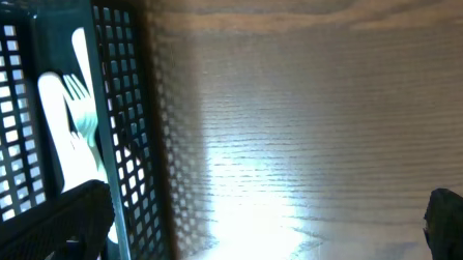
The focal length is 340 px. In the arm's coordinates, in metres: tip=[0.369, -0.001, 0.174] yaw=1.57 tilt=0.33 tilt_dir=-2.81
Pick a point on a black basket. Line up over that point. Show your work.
Black basket: at (15, 4)
Spot straight below the gripper: (292, 105)
Error right in the picture ~ -0.215 m
Error up in the picture ~ 0.081 m
Picture right, in the arm's axes = (cos(yaw), sin(yaw)) = (cos(1.57), sin(1.57)) = (0.001, 1.000)
Picture up, in the arm's axes = (-sin(yaw), cos(yaw)) = (-1.000, 0.001)
Move = error right * picture right + error up * picture up = -0.215 * (0.001, 1.000) + 0.081 * (-1.000, 0.001) = (-0.081, -0.215) m
Goal = tip + move = (0.369, -0.001) + (-0.081, -0.215) = (0.288, -0.216) m
Distance to move = sqrt((-0.081)**2 + (-0.215)**2) = 0.230 m
Lined up before the move (within 0.02 m)? 0.230 >= 0.02, so no
